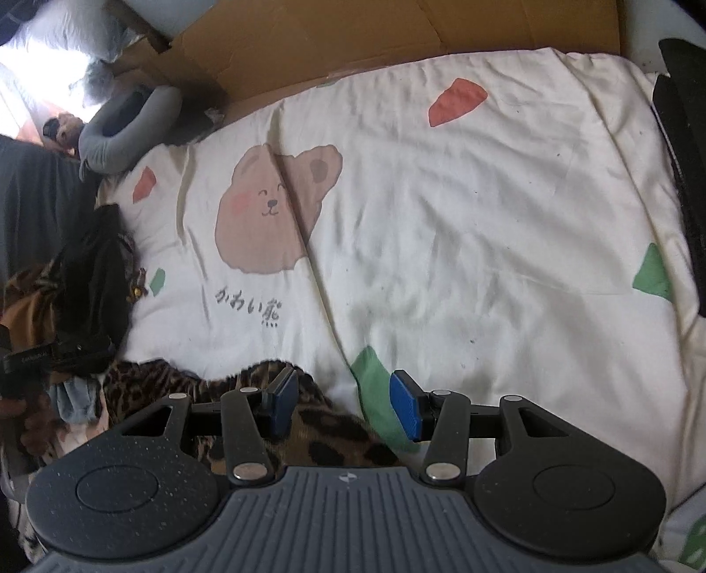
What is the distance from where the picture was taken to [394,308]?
0.743 feet

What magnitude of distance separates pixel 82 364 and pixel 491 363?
0.553 metres

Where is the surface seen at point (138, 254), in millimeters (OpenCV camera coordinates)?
(-378, -84, 489)

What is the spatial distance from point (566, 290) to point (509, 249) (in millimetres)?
48

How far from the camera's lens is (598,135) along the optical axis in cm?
17.7

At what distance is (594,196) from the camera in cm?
17.5

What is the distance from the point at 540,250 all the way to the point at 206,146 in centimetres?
55.6

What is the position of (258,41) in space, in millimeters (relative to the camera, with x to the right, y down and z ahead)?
(-156, -438, 407)

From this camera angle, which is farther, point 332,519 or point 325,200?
point 325,200

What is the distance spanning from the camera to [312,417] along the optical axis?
161mm

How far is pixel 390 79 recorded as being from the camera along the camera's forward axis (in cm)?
33.2

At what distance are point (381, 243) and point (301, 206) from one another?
0.110 m

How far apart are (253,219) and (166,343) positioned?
18.4cm

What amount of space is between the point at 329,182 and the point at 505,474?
30.3 centimetres

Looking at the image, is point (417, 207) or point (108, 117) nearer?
point (417, 207)

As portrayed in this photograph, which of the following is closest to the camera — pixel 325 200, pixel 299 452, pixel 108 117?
pixel 299 452

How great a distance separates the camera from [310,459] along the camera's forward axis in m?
0.145

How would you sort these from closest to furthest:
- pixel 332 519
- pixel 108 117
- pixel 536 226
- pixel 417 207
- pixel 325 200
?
pixel 332 519
pixel 536 226
pixel 417 207
pixel 325 200
pixel 108 117

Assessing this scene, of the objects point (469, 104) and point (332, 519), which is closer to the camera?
point (332, 519)

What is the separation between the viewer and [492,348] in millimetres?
182

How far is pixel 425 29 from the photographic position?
0.290 m

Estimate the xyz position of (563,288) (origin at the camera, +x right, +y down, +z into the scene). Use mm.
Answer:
(130, -8, 171)

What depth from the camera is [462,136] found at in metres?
0.252
